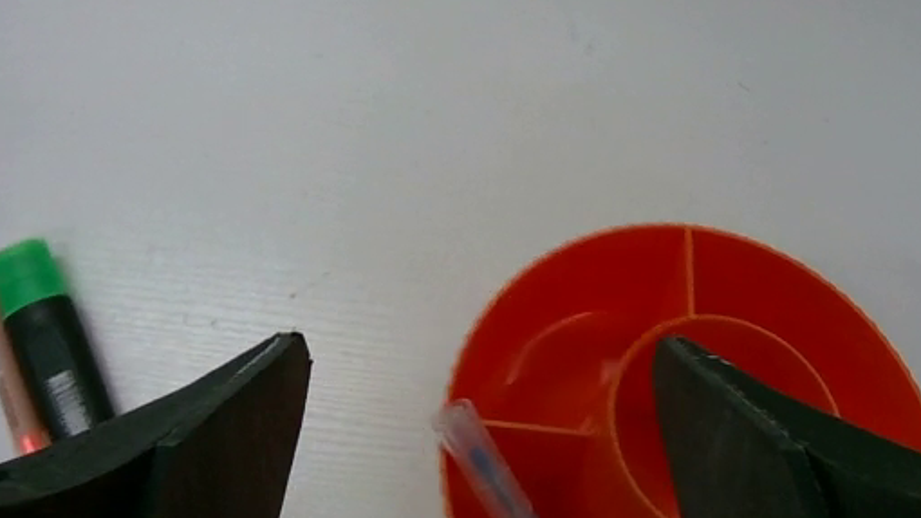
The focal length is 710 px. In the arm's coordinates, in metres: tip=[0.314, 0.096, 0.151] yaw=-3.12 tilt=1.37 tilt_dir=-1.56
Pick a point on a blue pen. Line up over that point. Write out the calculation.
Blue pen: pixel (468, 443)
Going straight down, the gripper lands at: (470, 420)
Error right in the image ≈ -0.001 m
Error up in the image ≈ -0.006 m
Image right, in the arm's axes = (cos(yaw), sin(yaw)) = (cos(-3.12), sin(-3.12)) = (-1.000, -0.022)
Image up, in the arm's axes = (-sin(yaw), cos(yaw)) = (0.022, -1.000)
Move = error right × image right + error up × image up = -0.001 × (-1.000, -0.022) + (-0.006) × (0.022, -1.000) = (0.001, 0.006) m
Goal = tip + move = (0.314, 0.096) + (0.001, 0.006) = (0.315, 0.102) m
Distance to move = √(0.001² + 0.006²) = 0.006 m
Lined up already (within 0.02 m)? 0.006 < 0.02, so yes
